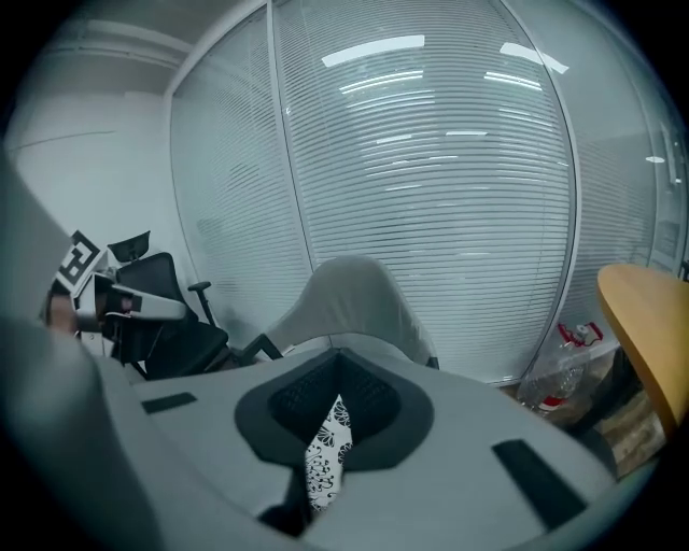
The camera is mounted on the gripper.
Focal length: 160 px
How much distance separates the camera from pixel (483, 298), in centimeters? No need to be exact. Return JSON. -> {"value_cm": 50}
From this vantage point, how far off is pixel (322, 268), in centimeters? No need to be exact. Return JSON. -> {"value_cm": 53}
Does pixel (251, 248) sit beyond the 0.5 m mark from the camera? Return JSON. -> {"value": true}
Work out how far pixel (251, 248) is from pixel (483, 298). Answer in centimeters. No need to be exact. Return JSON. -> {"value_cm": 108}
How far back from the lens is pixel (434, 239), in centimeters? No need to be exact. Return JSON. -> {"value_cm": 50}
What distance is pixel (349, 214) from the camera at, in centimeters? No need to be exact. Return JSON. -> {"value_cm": 57}
